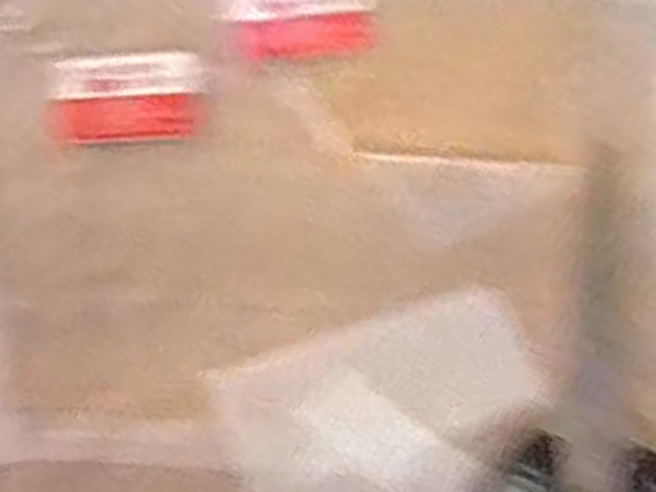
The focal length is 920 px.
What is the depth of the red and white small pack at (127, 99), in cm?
35.3
